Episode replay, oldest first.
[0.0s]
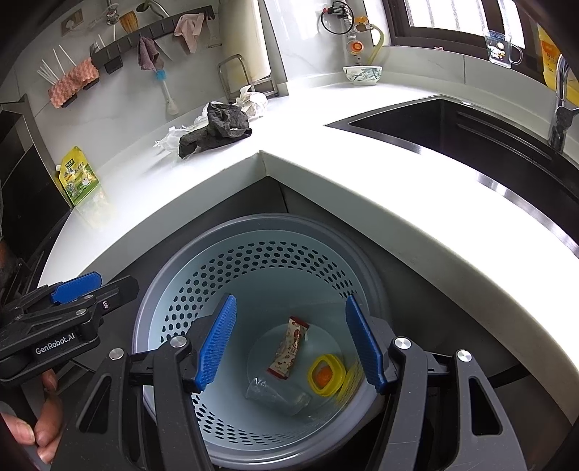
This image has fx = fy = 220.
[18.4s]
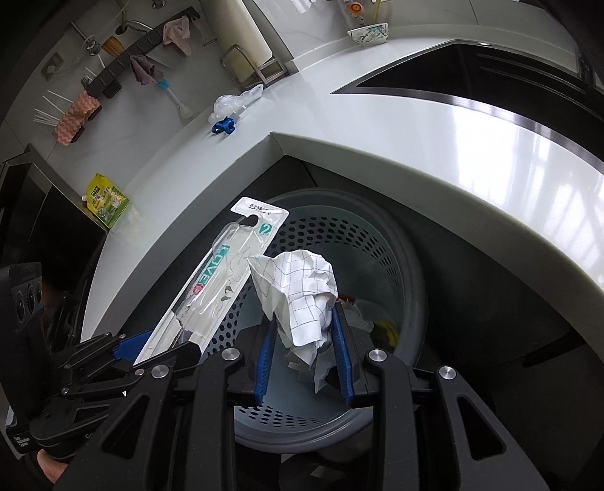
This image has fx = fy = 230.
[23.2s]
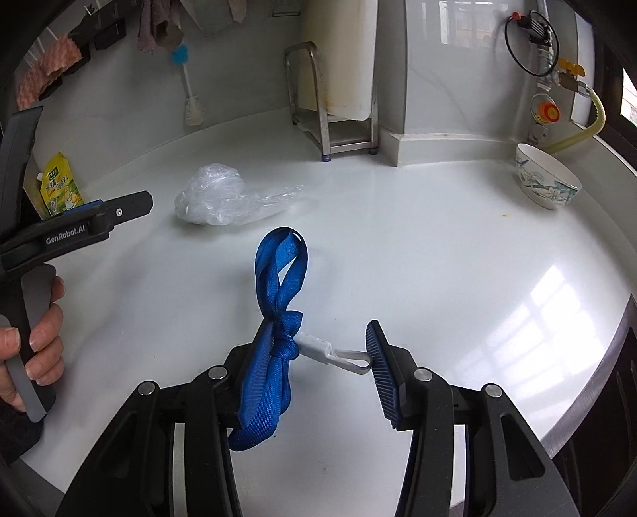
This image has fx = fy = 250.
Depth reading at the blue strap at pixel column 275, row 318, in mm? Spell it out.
one hundred fourteen millimetres
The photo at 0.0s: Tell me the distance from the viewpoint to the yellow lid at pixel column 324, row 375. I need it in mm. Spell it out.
three hundred thirty-five millimetres
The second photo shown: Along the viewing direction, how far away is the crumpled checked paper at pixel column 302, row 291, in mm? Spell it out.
one hundred seven millimetres
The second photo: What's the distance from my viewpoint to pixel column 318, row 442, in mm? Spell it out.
one hundred nineteen millimetres
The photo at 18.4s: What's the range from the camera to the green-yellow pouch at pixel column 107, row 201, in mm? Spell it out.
five hundred sixty-three millimetres
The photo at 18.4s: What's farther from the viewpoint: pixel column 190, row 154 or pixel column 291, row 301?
pixel column 190, row 154
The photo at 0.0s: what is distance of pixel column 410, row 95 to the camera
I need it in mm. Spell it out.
three hundred seventy millimetres
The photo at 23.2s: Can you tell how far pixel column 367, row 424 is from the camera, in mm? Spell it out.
one hundred sixteen millimetres
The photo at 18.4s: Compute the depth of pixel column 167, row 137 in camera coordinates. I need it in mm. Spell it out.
six hundred three millimetres
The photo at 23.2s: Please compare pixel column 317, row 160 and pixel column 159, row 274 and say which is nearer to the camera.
pixel column 159, row 274
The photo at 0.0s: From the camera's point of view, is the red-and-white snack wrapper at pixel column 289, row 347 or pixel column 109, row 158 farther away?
pixel column 109, row 158
